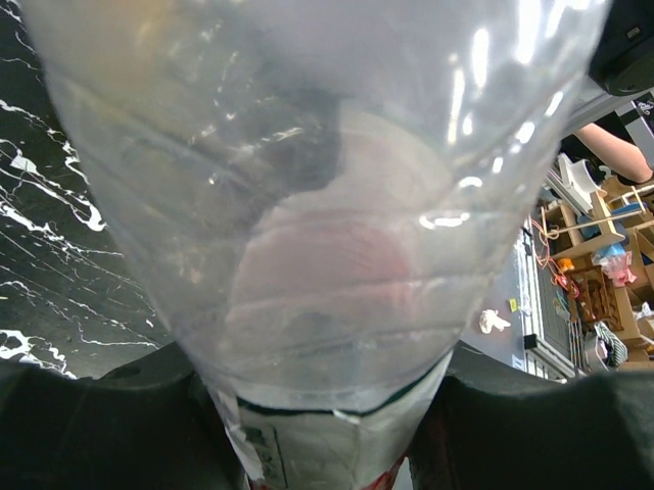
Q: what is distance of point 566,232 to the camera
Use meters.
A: 3.395 m
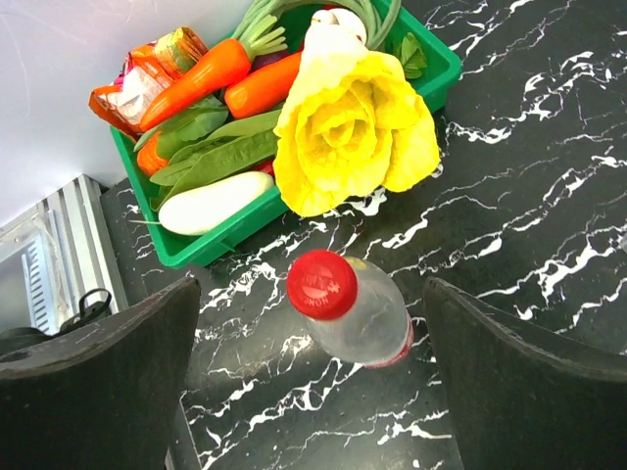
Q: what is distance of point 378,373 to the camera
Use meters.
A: 0.366 m
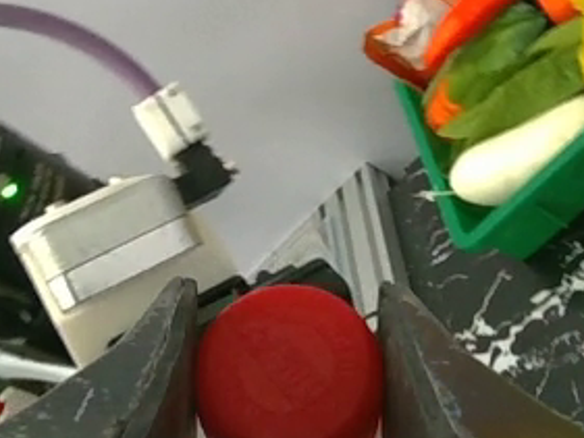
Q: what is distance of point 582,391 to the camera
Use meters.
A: 0.519 m
